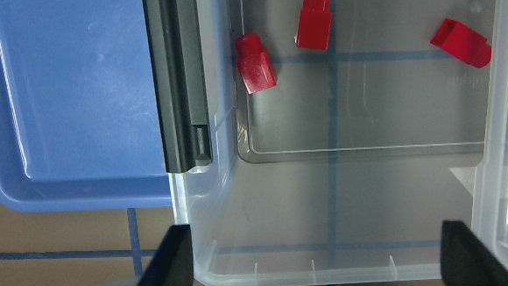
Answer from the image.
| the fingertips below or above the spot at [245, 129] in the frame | below |
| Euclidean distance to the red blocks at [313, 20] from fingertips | 10.1 inches |
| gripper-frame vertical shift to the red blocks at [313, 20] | up: 3.6 inches |
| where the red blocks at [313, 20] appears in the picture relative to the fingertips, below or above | above |
